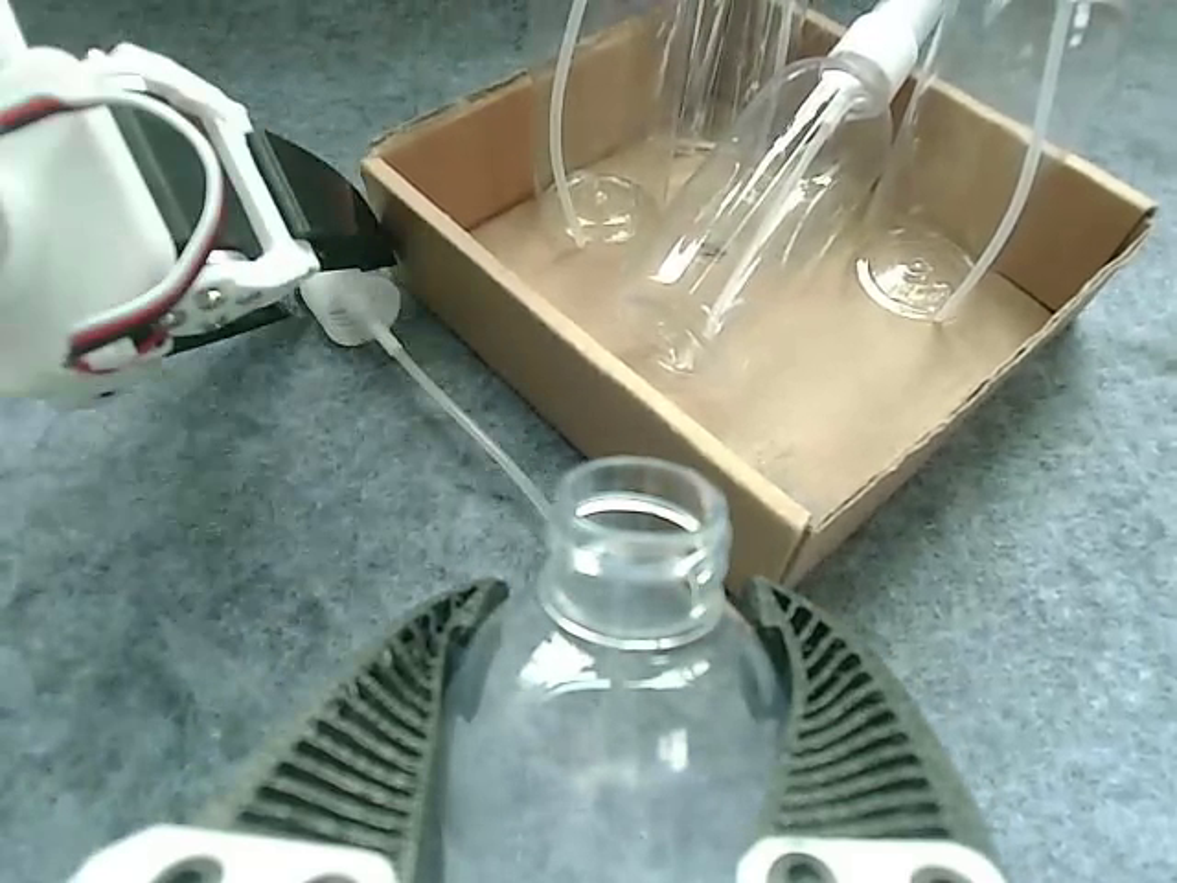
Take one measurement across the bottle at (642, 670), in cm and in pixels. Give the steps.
Real span ≈ 4.0 cm
Edges: (457, 670), (773, 670)
Span in pixels = 773 − 457 = 316 px
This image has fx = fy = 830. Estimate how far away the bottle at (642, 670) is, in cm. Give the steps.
Distance = focal length × real span / span in pixels = 830 × 4.0 / 316 = 10.5 cm
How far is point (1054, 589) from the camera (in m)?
0.205
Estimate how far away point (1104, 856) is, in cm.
17.2
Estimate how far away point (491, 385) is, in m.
0.232
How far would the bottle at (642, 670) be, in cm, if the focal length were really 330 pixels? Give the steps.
Distance = focal length × real span / span in pixels = 330 × 4.0 / 316 = 4.2 cm
